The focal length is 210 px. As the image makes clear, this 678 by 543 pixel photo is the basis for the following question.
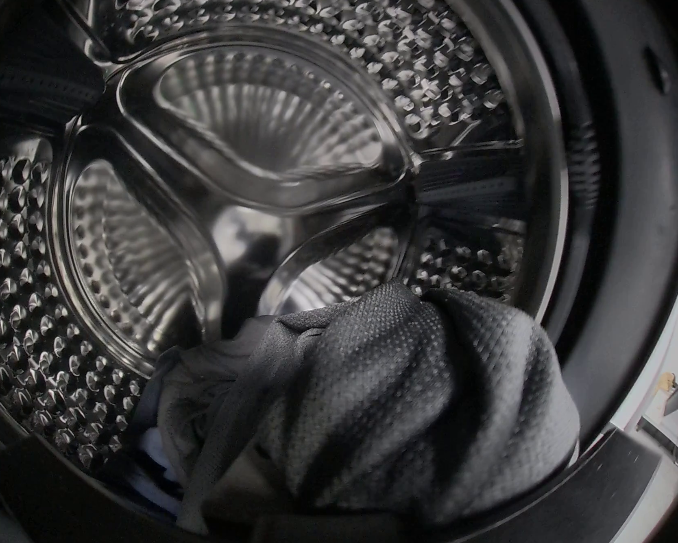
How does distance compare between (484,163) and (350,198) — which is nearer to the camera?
(484,163)

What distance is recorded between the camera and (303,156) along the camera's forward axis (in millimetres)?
220

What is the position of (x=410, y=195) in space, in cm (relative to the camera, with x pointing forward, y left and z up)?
(30.1, -10.8, 11.2)

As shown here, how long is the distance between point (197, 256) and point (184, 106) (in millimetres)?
163

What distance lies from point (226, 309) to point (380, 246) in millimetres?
237

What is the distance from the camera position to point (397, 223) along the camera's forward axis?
1.037 feet

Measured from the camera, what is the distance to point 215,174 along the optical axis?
17.4cm

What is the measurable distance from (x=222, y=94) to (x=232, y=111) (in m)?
0.03

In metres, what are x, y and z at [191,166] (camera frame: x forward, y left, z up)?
(0.163, 0.142, 0.104)

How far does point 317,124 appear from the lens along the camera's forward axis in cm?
22.9

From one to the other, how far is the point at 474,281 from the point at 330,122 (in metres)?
0.27

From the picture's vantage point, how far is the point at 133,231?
0.17m

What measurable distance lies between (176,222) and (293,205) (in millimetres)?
127

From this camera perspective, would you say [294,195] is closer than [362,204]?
Yes

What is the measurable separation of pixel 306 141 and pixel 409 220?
19.3cm

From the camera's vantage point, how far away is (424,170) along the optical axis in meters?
0.26

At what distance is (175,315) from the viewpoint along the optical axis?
20.8 centimetres

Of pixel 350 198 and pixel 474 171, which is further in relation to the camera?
pixel 350 198

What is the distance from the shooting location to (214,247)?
19.4 centimetres

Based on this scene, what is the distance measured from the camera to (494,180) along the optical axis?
0.541ft

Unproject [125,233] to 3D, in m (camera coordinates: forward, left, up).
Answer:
(0.161, 0.233, 0.042)
